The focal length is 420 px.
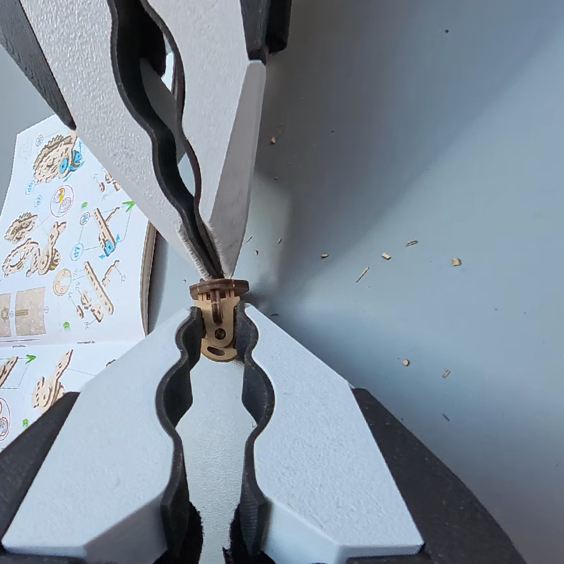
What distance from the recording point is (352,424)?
85 millimetres

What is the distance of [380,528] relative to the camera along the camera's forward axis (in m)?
0.064

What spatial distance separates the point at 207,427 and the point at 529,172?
0.135 m

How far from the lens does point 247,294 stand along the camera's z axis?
0.169 meters

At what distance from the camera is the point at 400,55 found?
175mm

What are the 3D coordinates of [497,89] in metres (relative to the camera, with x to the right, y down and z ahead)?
(0.065, -0.057, 0.155)

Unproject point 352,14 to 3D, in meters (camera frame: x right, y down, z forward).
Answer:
(0.024, -0.102, 0.190)

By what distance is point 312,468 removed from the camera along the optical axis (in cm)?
7.3

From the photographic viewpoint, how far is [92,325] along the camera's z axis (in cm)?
19.6

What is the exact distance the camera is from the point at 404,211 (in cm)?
15.4

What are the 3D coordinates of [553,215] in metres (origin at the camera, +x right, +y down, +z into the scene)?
(0.074, -0.016, 0.135)

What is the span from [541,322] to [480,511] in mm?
73

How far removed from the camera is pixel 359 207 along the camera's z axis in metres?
0.161

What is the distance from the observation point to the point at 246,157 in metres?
0.133
